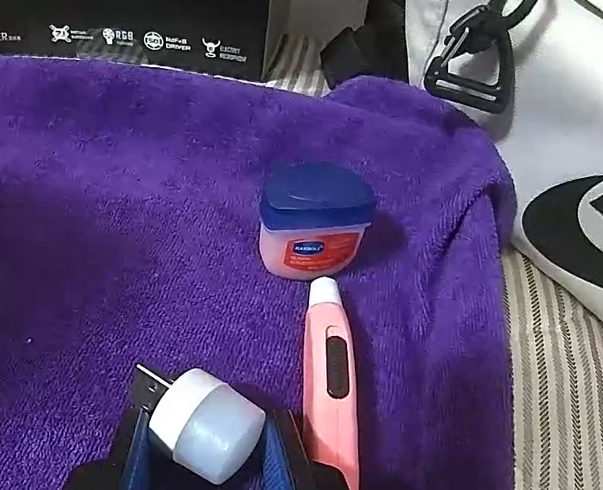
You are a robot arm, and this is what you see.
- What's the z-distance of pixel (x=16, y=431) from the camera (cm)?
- 10.9 centimetres
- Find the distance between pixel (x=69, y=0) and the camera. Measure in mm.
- 240 millimetres
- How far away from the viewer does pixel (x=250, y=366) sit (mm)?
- 139 millimetres
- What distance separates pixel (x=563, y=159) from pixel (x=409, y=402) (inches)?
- 4.0 inches
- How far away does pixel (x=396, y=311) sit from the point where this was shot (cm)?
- 16.2 centimetres
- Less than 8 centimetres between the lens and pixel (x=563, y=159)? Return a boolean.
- false
